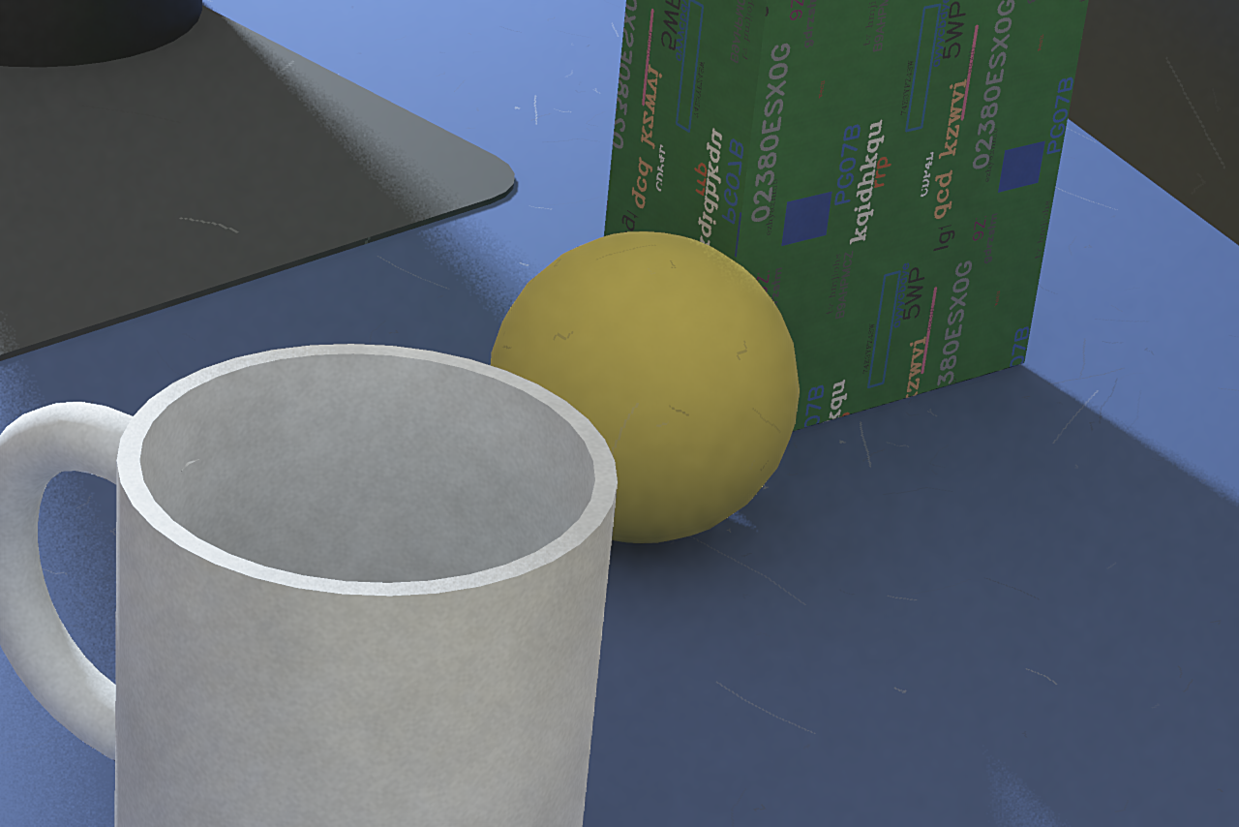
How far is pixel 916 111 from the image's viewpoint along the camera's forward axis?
557 millimetres

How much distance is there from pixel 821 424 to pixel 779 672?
0.091m

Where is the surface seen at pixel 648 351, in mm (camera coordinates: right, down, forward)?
(5, -11, 501)

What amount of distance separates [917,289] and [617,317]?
98 millimetres

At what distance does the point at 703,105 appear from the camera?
21.36 inches

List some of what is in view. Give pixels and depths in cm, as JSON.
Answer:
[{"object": "ball", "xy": [662, 373], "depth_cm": 50.0}]

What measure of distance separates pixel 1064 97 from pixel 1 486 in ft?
0.821

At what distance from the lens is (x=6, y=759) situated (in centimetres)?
46.1

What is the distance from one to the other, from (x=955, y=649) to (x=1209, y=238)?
200mm

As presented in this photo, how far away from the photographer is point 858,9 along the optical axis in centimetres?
53.5

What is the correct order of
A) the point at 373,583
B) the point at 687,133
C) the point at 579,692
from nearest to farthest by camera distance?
the point at 373,583, the point at 579,692, the point at 687,133

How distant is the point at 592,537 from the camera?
0.379 m

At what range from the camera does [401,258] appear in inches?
24.84

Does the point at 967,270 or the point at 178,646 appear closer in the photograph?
the point at 178,646

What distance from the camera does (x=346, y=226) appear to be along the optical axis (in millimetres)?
639

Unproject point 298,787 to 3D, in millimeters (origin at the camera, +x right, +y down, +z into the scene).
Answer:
(-42, 49, 375)

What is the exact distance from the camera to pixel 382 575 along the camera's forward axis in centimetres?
43.5

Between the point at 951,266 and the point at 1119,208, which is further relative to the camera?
the point at 1119,208
